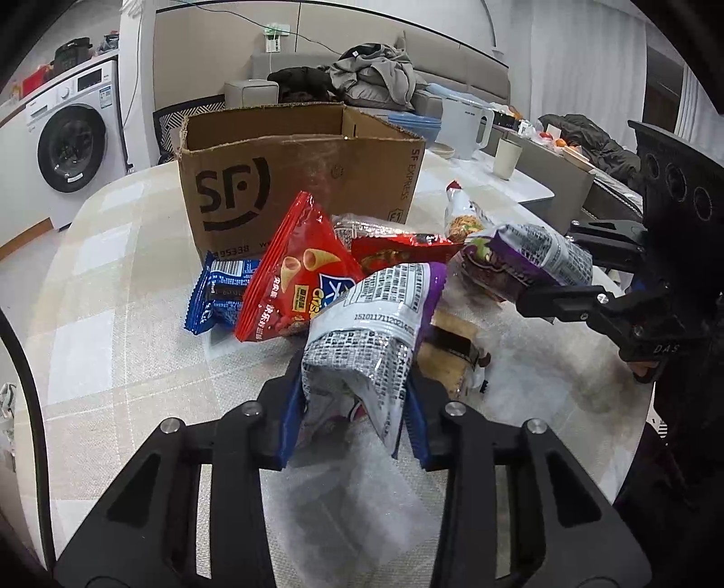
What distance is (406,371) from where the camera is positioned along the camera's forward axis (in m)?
0.096

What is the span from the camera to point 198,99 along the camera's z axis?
1871mm

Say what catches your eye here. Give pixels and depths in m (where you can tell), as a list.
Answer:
- red packet (398,253)
- small brown packet (448,353)
- white kettle (466,131): 1.065 m
- open SF cardboard box (299,186): 0.225 m
- red Crisp chip bag (303,276)
- washing machine (73,149)

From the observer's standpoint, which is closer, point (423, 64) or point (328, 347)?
point (328, 347)

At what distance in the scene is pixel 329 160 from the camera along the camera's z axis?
0.222m

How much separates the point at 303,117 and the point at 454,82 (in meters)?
3.661

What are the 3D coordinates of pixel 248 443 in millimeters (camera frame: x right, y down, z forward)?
(-29, 44, 64)

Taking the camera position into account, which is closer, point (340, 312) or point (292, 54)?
point (340, 312)

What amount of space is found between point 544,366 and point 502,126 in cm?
183.6

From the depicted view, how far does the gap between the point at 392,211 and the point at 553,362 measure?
25.1 cm

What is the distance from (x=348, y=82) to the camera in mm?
2013

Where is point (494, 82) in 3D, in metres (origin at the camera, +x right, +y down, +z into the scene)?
(2.178, -3.084, 3.023)

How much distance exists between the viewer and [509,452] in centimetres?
6.2

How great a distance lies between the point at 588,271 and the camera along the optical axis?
0.139 meters

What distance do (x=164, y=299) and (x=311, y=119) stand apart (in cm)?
32.8

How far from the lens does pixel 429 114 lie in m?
2.196

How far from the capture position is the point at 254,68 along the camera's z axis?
188.3 centimetres

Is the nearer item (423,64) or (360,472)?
(360,472)
